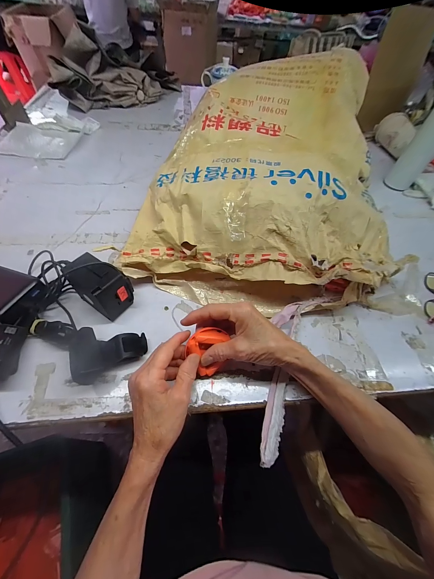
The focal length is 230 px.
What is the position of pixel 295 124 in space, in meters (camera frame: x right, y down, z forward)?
(0.173, -0.363, 0.503)

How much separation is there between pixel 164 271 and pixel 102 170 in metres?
0.404

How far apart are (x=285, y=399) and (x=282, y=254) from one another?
0.198 m

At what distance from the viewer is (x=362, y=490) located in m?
0.747

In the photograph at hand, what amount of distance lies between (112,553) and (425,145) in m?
0.898

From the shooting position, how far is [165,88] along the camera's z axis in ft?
2.961

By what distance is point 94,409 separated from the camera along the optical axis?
0.279 metres

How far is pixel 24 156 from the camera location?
588mm

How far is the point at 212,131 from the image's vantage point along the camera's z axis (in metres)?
0.424

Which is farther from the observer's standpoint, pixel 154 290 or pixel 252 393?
pixel 154 290

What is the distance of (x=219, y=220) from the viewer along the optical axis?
0.342 m

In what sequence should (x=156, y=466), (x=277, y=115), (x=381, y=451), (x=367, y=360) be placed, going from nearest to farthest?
(x=156, y=466) < (x=381, y=451) < (x=367, y=360) < (x=277, y=115)

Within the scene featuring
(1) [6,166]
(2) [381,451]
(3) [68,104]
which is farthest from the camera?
(3) [68,104]

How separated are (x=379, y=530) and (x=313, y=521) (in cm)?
38.5

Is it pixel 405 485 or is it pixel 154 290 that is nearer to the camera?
pixel 405 485

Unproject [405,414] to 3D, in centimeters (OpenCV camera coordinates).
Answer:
(43.5, 28.8, 52.5)

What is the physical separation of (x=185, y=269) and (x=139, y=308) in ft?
0.320

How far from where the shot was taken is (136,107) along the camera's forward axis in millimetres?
812

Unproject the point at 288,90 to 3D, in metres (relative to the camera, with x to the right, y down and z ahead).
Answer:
(0.156, -0.434, 0.499)

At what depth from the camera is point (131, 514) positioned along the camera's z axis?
22.3cm

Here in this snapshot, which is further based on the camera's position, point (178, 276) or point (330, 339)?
point (178, 276)

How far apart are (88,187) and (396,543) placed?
88.6 cm

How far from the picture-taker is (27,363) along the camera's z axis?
0.306 m
